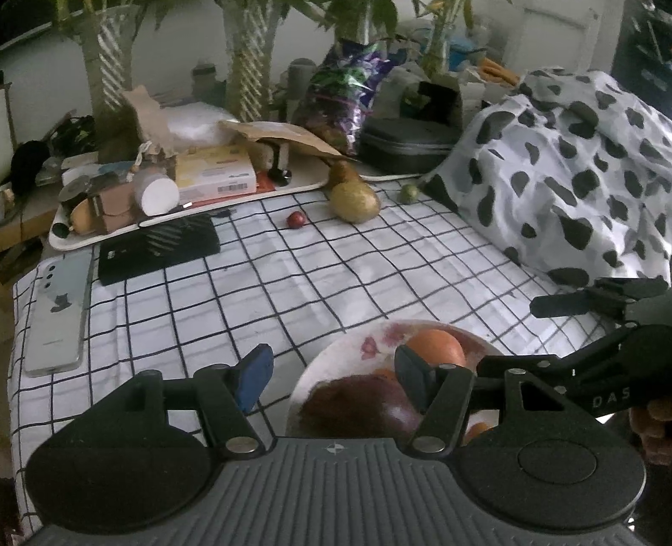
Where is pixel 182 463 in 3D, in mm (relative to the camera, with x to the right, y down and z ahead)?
(-31, 38, 49)

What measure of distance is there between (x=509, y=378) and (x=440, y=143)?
474 mm

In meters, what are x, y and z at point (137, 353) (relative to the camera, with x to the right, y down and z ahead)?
(-0.170, 0.068, 0.226)

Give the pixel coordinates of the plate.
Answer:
(311, 378)

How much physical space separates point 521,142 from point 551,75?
0.34 m

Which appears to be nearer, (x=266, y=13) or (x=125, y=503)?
(x=125, y=503)

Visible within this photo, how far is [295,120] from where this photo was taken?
0.50 meters

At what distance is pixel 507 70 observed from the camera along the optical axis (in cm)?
67.1

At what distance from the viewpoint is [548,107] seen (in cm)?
49.5

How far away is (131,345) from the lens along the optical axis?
0.754ft

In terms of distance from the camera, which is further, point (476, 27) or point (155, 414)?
point (476, 27)

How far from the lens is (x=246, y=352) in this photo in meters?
0.25

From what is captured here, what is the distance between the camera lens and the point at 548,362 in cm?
12.8

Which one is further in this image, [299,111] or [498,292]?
[299,111]

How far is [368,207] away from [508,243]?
0.669 feet

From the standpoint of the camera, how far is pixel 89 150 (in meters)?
0.46

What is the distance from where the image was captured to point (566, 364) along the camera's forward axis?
0.385ft

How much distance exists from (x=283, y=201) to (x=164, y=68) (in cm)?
72.4
